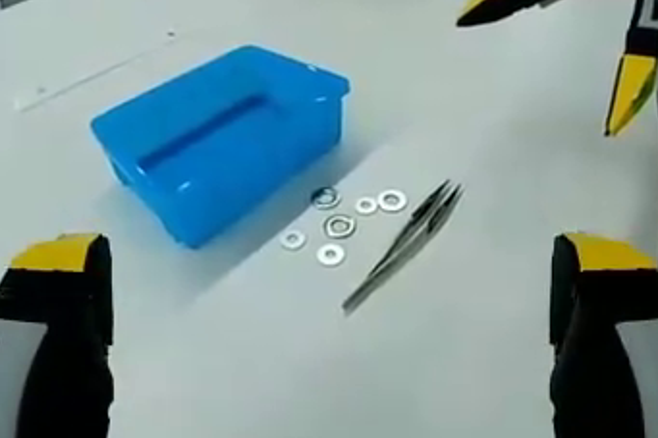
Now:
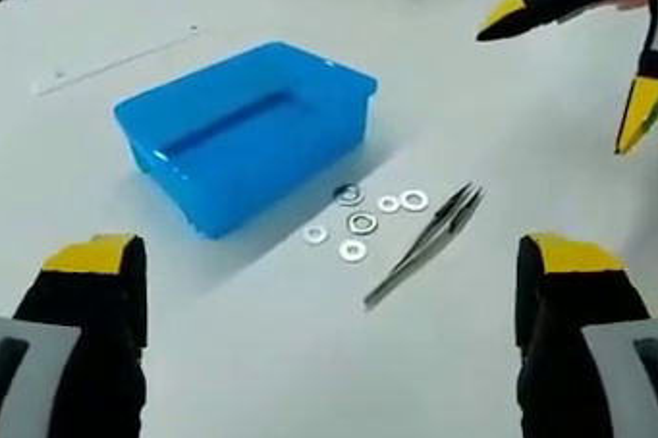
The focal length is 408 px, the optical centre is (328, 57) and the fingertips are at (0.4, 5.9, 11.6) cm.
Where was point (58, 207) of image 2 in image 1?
[43, 223]
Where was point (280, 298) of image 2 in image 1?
[260, 304]
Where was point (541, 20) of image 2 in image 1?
[522, 4]
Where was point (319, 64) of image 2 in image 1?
[292, 66]
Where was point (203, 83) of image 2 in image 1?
[178, 92]
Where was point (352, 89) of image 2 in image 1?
[325, 90]
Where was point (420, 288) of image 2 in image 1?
[399, 290]
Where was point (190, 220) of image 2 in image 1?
[169, 231]
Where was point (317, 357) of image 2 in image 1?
[298, 363]
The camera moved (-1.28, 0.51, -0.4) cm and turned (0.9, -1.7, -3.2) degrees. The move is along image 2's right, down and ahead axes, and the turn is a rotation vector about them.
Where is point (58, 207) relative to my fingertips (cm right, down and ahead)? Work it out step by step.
Match in image 1: (43, 223)
Lens distortion: too large to triangulate
Depth ≈ 23.5 cm
Right of the camera ≈ -19.7 cm
Down from the camera ≈ 11.0 cm
Offset = (right, down, depth) - fingertips = (-19.7, 11.0, 23.5) - (0.4, 5.9, 11.6) = (-20.1, 5.1, 11.9) cm
Would closing now pinch that exact spot? no
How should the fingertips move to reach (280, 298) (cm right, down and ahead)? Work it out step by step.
Match in image 1: (260, 304)
Lens distortion: too large to triangulate
Depth ≈ 19.2 cm
Right of the camera ≈ -2.6 cm
Down from the camera ≈ 13.1 cm
Offset = (right, down, depth) - fingertips = (-2.6, 13.1, 19.2) - (0.4, 5.9, 11.6) = (-3.0, 7.2, 7.6) cm
Would closing now pinch that exact spot? no
